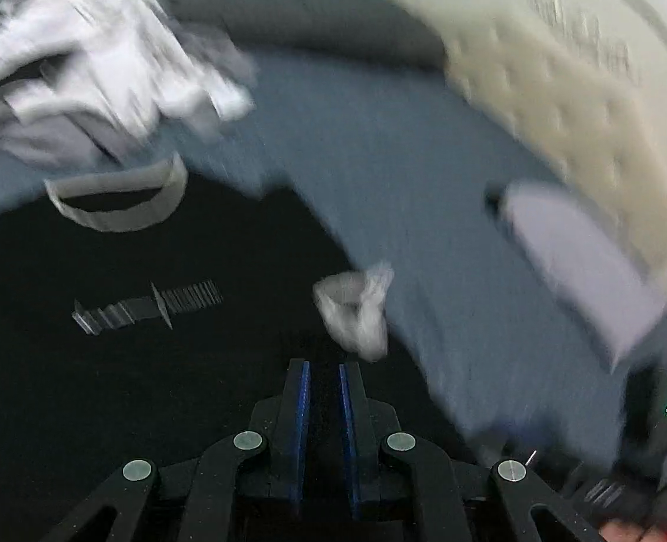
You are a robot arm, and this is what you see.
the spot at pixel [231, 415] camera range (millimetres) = 241
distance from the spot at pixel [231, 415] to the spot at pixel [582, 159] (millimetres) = 923
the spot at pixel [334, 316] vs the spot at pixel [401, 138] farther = spot at pixel [401, 138]
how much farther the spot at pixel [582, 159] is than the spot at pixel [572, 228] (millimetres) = 195
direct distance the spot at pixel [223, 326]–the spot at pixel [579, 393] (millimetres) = 424
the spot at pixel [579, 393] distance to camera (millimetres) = 365
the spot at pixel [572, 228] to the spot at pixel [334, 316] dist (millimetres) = 469
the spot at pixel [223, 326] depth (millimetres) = 284
